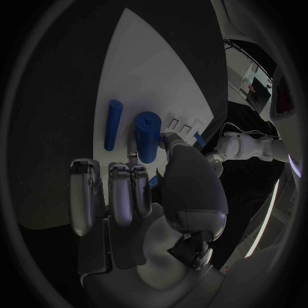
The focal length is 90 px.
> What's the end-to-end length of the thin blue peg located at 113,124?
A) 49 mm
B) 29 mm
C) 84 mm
A)
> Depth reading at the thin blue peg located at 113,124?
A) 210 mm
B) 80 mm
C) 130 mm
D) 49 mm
B)
